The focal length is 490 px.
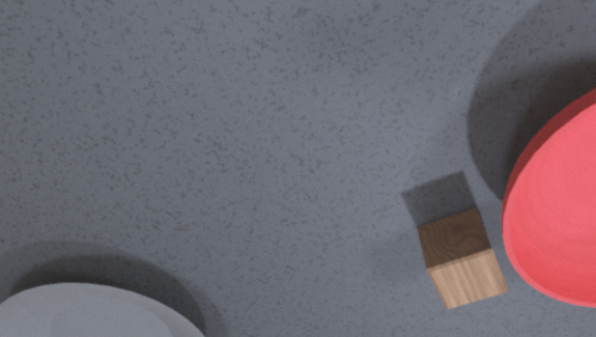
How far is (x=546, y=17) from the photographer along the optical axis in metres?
0.21

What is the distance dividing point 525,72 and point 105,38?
200 mm

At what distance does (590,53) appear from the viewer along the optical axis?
0.22m

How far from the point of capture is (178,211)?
0.956ft

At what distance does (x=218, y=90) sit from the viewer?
0.802ft

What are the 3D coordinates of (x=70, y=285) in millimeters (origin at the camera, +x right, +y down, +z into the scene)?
(-134, 69, 300)

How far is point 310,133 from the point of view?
25.6 cm

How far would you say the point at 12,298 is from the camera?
30.9cm

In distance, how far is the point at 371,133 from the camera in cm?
25.4

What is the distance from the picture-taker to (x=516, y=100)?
0.785 ft

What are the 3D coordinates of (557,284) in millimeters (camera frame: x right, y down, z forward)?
(144, 64, 266)
